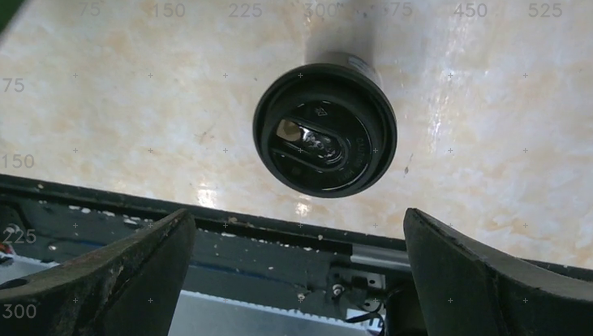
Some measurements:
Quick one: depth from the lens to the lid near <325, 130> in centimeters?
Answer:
The camera is 19.8 cm from the lid near <325, 130>.
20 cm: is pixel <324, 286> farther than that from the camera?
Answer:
Yes.
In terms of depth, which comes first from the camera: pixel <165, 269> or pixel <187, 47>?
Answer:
Pixel <165, 269> is closer.
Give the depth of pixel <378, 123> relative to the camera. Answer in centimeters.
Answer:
19.7 cm or so.
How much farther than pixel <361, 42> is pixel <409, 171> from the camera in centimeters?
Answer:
It's 5.2 cm farther away.
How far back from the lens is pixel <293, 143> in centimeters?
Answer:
Maybe 21.1 cm.
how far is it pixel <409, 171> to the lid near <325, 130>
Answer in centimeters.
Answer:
That's roughly 15.5 cm.
